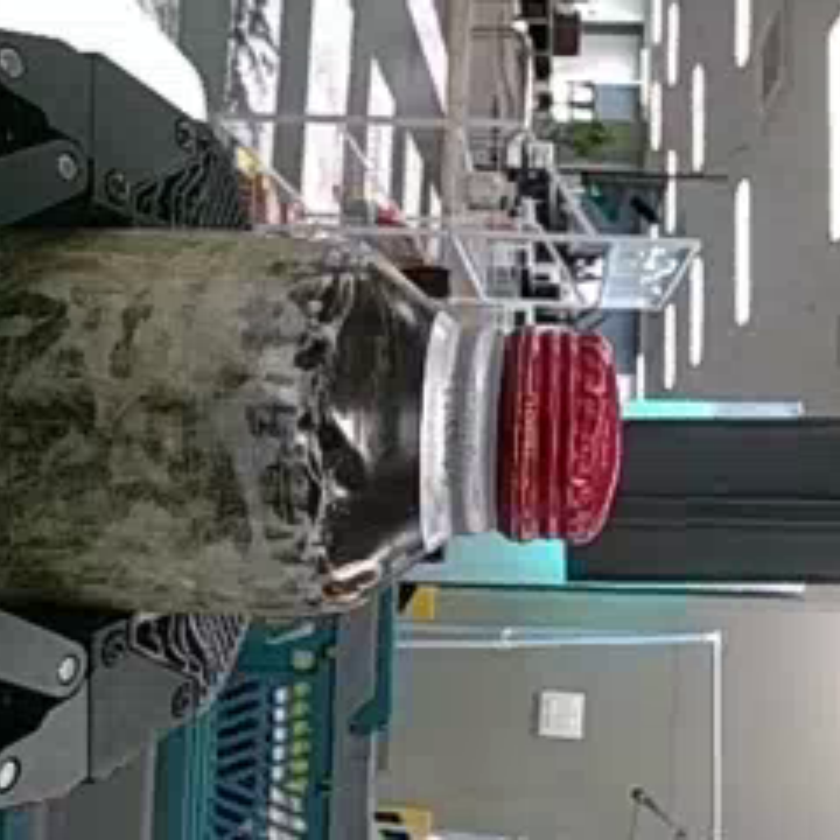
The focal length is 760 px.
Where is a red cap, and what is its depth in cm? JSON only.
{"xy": [561, 390], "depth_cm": 14.0}
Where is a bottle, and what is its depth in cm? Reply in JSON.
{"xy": [215, 428], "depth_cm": 11.7}
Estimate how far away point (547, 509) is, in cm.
13.9
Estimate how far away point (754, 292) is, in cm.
585.6
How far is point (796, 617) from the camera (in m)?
2.179
